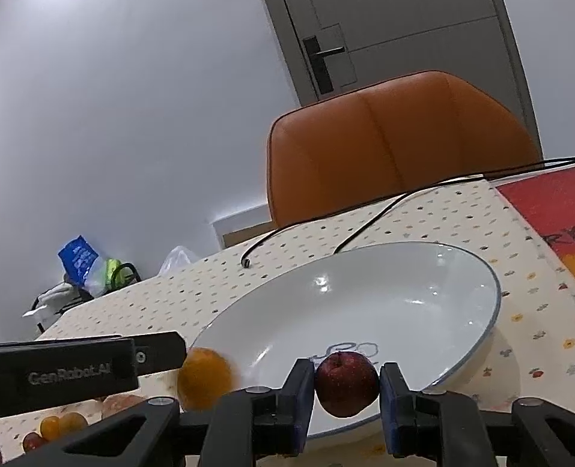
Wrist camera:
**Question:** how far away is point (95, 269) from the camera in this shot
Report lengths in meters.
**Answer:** 1.983 m.

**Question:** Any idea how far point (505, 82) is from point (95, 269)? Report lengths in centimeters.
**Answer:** 196.5 cm.

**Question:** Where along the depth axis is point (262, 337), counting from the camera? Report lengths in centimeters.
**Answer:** 33.1 cm.

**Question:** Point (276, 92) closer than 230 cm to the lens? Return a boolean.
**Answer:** True

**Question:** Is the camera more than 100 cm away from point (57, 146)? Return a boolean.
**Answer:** True

